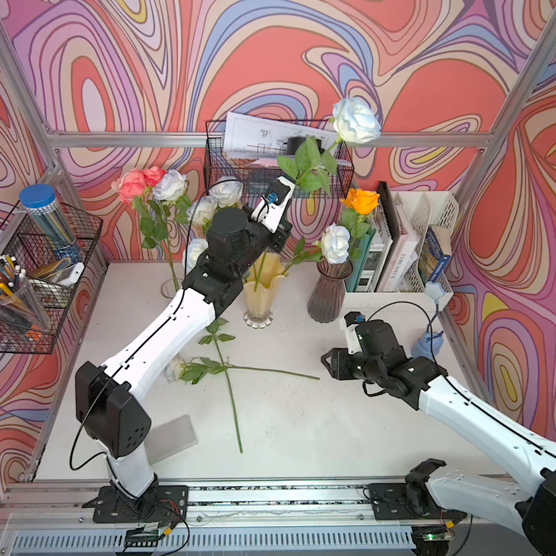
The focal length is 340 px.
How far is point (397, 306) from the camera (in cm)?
72.6
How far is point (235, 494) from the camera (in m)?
0.774
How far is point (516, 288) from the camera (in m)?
0.847
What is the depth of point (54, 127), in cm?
89.4
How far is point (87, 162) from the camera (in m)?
0.970
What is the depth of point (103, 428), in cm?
47.3
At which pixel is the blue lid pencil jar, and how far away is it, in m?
(40, 202), 0.706 m
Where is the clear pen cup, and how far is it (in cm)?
(3, 291), 58.8 cm
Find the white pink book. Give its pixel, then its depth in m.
(407, 247), 0.924 m
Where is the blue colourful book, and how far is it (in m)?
(434, 258), 1.017 m
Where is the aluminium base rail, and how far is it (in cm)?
(222, 518), 73.2 cm
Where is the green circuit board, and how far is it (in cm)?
(140, 536), 73.4 cm
